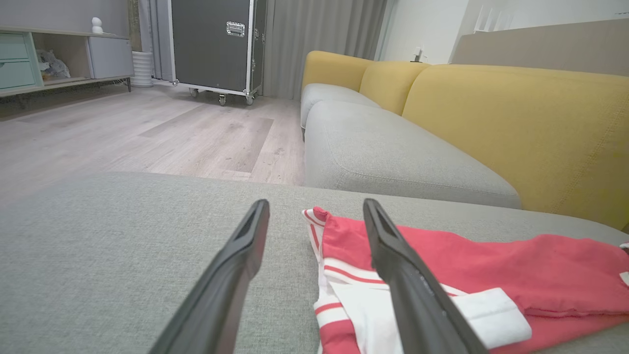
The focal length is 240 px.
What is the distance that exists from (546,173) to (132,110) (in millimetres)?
2406

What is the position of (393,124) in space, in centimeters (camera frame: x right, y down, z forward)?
(35.2, -28.0, 105.7)

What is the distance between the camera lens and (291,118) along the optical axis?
239.2cm

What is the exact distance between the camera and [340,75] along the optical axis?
2542mm

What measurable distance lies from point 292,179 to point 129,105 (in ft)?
5.471

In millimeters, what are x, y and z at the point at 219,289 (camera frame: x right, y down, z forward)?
(-26, 28, 66)

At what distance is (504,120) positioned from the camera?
783 millimetres

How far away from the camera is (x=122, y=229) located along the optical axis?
0.762ft

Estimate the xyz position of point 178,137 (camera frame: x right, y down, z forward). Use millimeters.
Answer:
(-833, -309, 1464)

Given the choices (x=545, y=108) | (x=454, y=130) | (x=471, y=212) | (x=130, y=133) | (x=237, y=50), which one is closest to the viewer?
(x=471, y=212)

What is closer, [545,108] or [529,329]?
[529,329]

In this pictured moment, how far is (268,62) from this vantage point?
3226 mm

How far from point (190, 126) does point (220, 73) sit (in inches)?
33.49

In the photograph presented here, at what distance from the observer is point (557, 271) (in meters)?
0.236

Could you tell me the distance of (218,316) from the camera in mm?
60

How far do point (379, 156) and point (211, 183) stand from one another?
1.423ft

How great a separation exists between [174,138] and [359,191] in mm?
1325

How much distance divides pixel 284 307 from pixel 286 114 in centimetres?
249.2

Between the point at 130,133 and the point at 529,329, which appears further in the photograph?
the point at 130,133

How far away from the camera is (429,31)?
1.909 metres

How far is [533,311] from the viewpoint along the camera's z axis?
18.7 centimetres

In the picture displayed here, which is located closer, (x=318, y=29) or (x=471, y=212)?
(x=471, y=212)

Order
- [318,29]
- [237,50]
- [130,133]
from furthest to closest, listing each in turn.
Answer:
[318,29] > [237,50] > [130,133]
